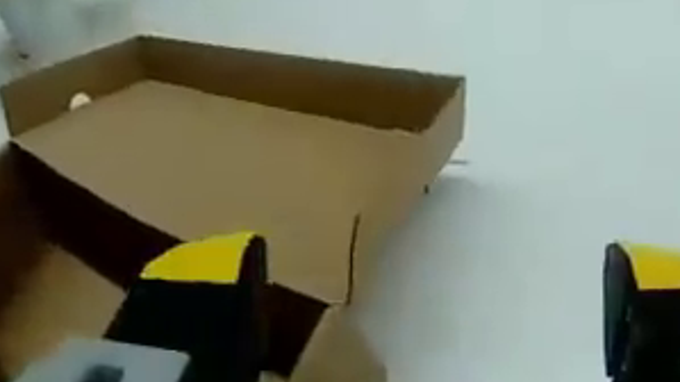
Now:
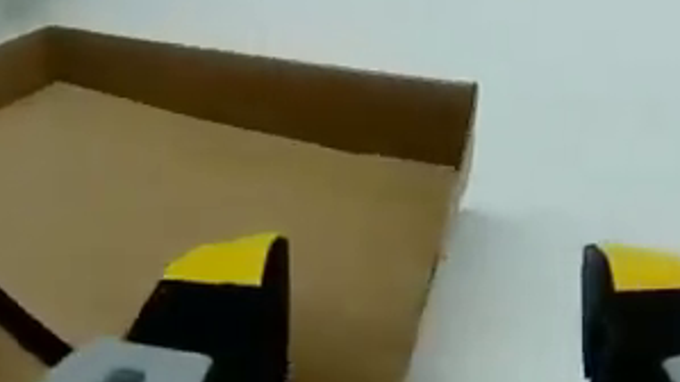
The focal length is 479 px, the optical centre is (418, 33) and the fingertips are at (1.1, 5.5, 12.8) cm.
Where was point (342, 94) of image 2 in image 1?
[359, 84]
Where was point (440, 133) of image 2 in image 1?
[429, 112]
